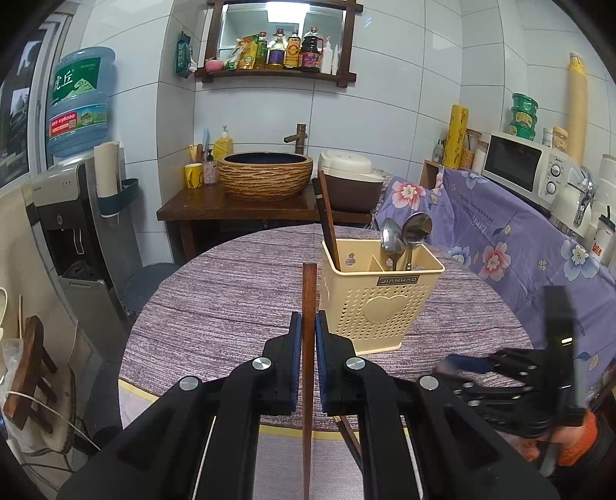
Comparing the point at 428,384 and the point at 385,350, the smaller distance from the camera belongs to the point at 428,384.
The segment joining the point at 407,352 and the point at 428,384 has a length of 30.7cm.
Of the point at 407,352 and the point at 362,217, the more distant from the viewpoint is the point at 362,217.
